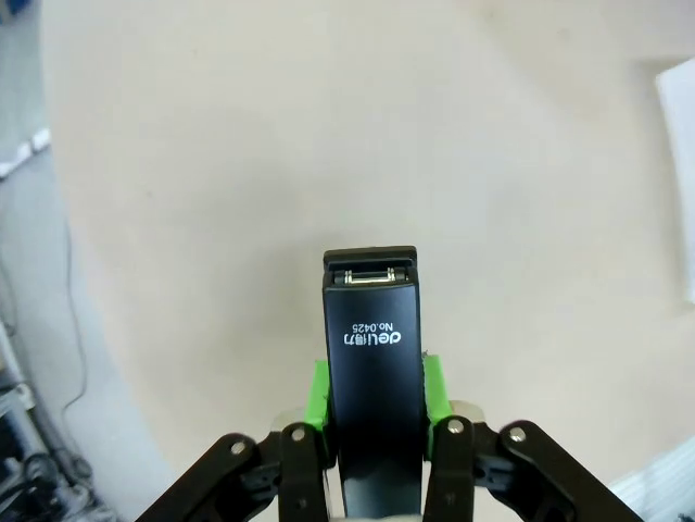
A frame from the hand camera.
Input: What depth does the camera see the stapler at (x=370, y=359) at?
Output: The camera is 10.5 centimeters from the stapler at (x=370, y=359).
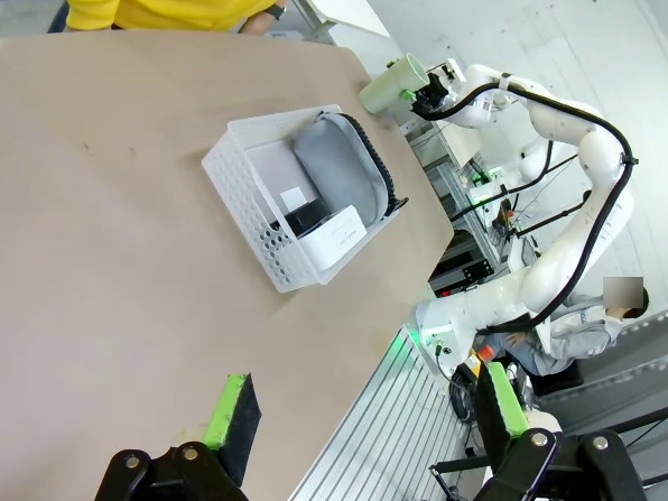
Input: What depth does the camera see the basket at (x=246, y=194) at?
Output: The camera is 45.7 centimeters from the basket at (x=246, y=194).
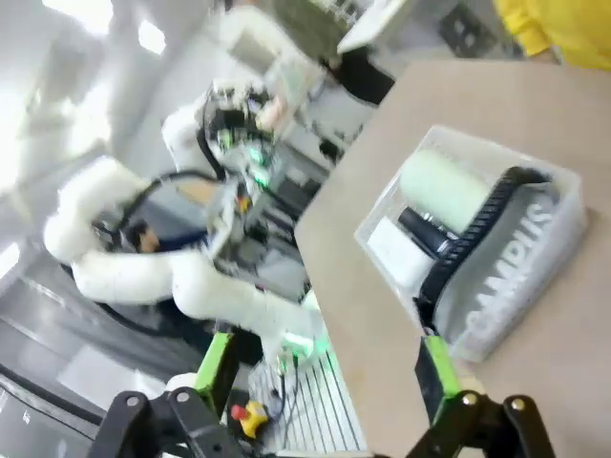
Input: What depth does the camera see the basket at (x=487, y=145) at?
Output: The camera is 35.7 centimeters from the basket at (x=487, y=145).
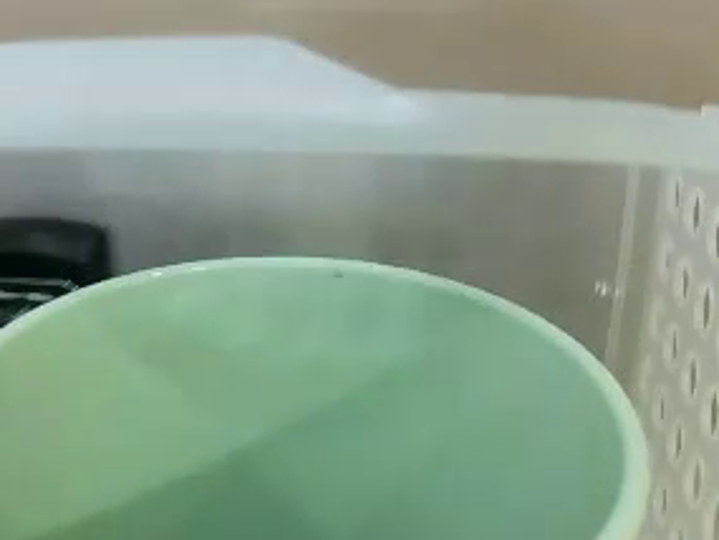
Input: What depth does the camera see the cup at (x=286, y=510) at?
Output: The camera is 13.3 centimeters from the cup at (x=286, y=510).
